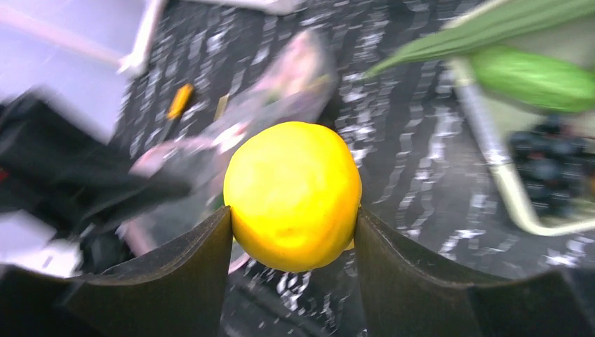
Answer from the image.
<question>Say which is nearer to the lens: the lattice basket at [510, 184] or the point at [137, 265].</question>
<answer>The point at [137, 265]</answer>
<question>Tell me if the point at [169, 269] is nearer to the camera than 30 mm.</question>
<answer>No</answer>
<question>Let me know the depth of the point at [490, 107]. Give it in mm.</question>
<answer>336 mm</answer>
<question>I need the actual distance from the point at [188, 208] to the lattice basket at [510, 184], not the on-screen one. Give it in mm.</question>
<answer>279 mm</answer>
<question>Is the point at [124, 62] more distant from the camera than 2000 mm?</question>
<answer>No</answer>
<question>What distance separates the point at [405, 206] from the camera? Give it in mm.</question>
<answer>376 mm</answer>
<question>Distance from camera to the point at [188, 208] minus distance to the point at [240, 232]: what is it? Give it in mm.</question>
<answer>137 mm</answer>
